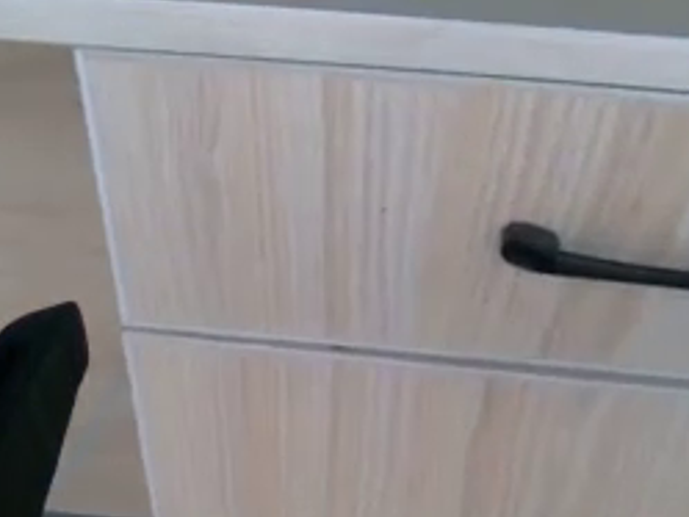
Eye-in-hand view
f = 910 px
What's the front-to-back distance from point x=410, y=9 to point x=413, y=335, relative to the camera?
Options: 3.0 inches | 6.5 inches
3.0 inches
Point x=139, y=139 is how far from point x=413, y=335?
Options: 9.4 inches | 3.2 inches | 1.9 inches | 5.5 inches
5.5 inches
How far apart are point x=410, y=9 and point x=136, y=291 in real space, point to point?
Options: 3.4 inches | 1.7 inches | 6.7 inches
6.7 inches
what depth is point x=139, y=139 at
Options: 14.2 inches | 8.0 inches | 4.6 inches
14.2 inches
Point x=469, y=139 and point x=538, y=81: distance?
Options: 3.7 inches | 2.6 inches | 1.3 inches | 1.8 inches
1.3 inches
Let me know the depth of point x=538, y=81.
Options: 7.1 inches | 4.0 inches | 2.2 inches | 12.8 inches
12.8 inches
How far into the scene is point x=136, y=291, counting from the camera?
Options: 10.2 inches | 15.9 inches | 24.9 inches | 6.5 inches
15.9 inches
